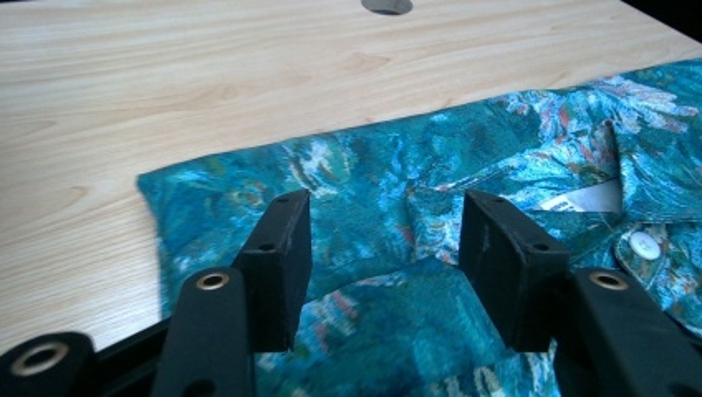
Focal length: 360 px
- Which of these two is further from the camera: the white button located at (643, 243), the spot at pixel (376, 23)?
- the spot at pixel (376, 23)
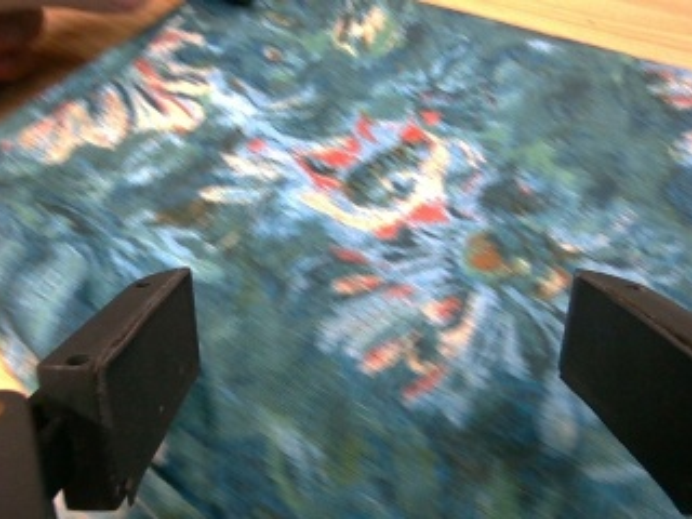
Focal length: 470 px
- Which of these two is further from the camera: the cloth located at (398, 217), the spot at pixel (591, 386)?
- the cloth located at (398, 217)
